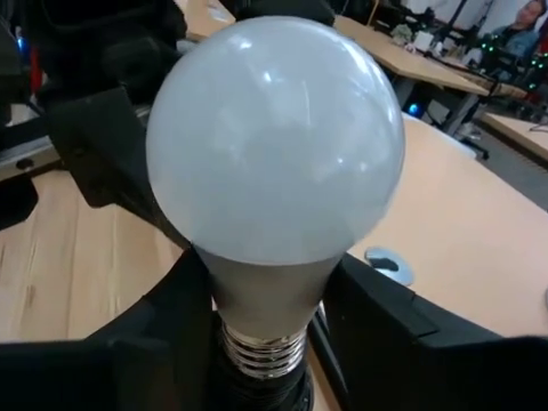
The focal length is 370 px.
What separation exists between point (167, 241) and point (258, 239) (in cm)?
41.6

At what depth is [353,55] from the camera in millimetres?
76

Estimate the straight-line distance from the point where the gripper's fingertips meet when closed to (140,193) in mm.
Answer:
59

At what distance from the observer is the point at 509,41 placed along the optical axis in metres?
3.014

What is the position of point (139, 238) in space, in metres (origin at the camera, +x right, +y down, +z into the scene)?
(-0.168, 0.041, 0.454)

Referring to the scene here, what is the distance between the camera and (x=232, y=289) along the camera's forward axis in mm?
92

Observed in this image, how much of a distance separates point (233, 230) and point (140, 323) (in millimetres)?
24

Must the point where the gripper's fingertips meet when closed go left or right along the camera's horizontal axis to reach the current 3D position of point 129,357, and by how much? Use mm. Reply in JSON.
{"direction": "left", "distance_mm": 17}

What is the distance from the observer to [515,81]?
299.1cm

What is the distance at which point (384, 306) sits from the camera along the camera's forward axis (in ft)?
0.240

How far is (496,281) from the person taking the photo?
63.0cm

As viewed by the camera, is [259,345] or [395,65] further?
[395,65]

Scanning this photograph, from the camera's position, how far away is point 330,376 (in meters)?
0.382

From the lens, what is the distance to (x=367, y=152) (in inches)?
2.89

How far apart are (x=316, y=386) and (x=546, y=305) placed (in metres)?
0.458

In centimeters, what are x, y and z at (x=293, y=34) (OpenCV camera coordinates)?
(0.4, -3.3, 7.3)

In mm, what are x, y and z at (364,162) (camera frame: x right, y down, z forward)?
(17, -8, 73)

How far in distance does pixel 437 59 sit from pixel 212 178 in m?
3.329

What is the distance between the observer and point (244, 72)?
70 mm

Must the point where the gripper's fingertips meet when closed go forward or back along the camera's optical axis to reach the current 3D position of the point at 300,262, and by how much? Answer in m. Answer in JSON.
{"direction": "back", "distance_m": 0.032}

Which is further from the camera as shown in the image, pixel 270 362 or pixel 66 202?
pixel 66 202

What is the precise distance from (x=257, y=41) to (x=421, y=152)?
109.9 centimetres

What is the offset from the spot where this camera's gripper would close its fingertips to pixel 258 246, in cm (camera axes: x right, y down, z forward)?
(-0.4, -1.0, -3.6)

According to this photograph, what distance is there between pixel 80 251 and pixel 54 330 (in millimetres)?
104

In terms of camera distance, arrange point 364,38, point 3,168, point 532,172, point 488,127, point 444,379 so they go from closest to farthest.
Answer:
point 444,379
point 3,168
point 488,127
point 364,38
point 532,172

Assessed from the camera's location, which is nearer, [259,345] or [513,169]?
[259,345]

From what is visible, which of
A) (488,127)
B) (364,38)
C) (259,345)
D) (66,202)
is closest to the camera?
(259,345)
